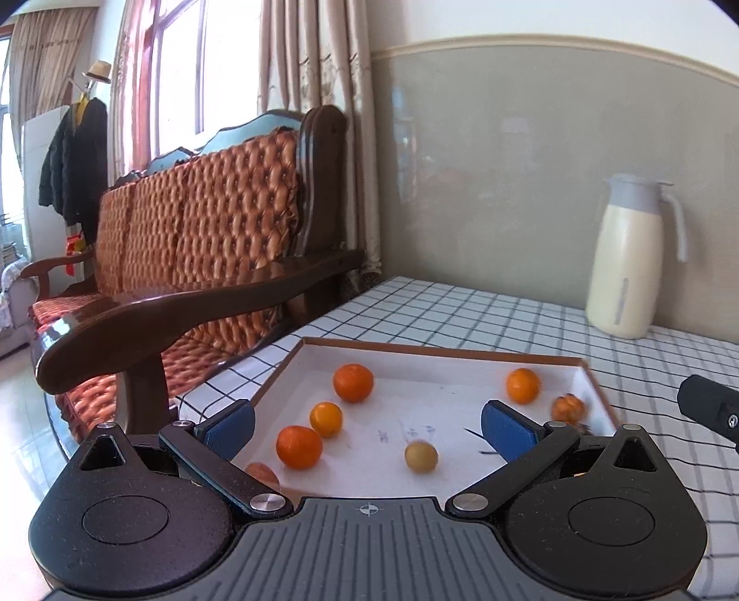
1. At what distance from the camera does the small yellow-green fruit at pixel (420, 456) appear? Roughly is fine. Don't use digits.
Twenty-seven centimetres.
2. Given the wrinkled orange fruit at pixel (566, 409) and the cream thermos jug at pixel (630, 257), return the one closer to the camera.
The wrinkled orange fruit.
3. Out of the orange tufted cushion at pixel (198, 241) and the surface at (474, 202), which one is the farther away?
The orange tufted cushion at pixel (198, 241).
